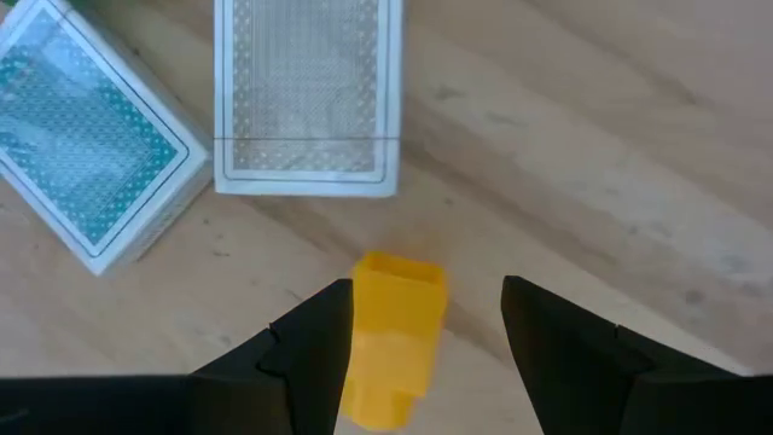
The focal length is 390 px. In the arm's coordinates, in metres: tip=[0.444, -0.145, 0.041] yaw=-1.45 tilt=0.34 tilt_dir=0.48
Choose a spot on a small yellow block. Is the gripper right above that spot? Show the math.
Small yellow block: at (393, 338)
Where the gripper would land: (427, 279)
Error right in the image: about -0.011 m
Error up in the image: about -0.019 m
Image right, in the arm's axes = (cos(yaw), sin(yaw)) = (cos(-1.45), sin(-1.45)) = (0.121, -0.993)
Image up, in the arm's axes = (-sin(yaw), cos(yaw)) = (0.993, 0.121)
Move = error right * image right + error up * image up = -0.011 * (0.121, -0.993) + (-0.019) * (0.993, 0.121) = (-0.020, 0.009) m
New position = tip + move = (0.444, -0.145) + (-0.020, 0.009) = (0.424, -0.136) m
Length of the move = sqrt((-0.020)^2 + 0.009^2) = 0.022 m
Lined up (within 0.02 m)? 0.022 >= 0.02, so no
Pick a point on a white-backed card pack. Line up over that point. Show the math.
White-backed card pack: at (306, 98)
Where the gripper would land: (427, 279)
Error right in the image: about -0.042 m
Error up in the image: about 0.061 m
Image right, in the arm's axes = (cos(yaw), sin(yaw)) = (cos(-1.45), sin(-1.45)) = (0.121, -0.993)
Image up, in the arm's axes = (-sin(yaw), cos(yaw)) = (0.993, 0.121)
Move = error right * image right + error up * image up = -0.042 * (0.121, -0.993) + 0.061 * (0.993, 0.121) = (0.055, 0.049) m
New position = tip + move = (0.444, -0.145) + (0.055, 0.049) = (0.499, -0.096) m
Length of the move = sqrt(0.055^2 + 0.049^2) = 0.074 m
Lined up already (within 0.02 m)? 0.074 >= 0.02, so no
